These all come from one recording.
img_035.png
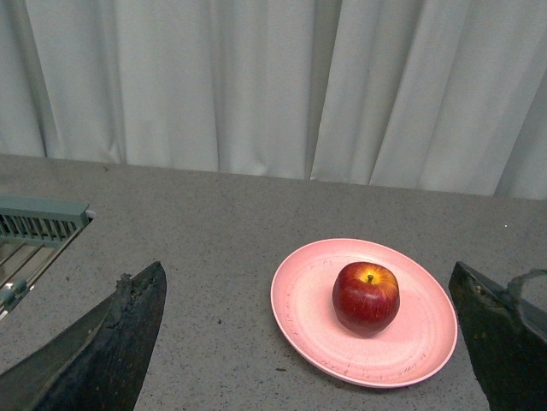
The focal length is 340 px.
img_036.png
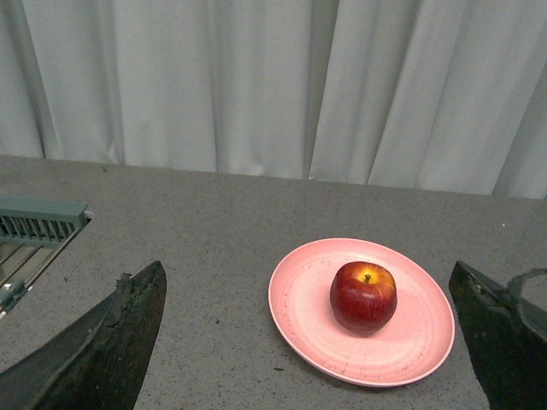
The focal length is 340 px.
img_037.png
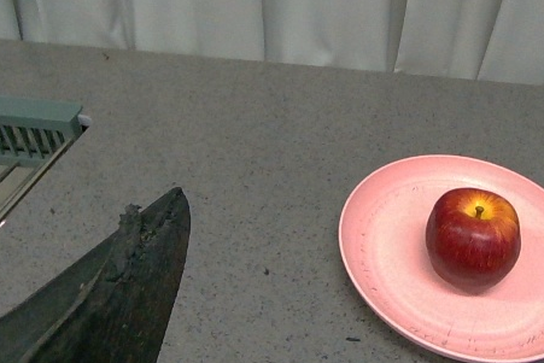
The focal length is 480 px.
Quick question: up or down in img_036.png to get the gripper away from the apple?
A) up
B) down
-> A) up
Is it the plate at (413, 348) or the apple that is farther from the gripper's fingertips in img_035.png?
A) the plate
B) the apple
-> A) the plate
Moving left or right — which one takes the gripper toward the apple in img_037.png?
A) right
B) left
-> A) right
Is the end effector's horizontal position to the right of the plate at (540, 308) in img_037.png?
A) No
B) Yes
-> A) No
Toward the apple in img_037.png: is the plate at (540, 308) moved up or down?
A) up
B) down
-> A) up
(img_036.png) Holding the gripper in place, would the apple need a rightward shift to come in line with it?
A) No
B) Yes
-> A) No
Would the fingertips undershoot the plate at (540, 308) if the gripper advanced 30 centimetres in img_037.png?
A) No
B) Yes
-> A) No
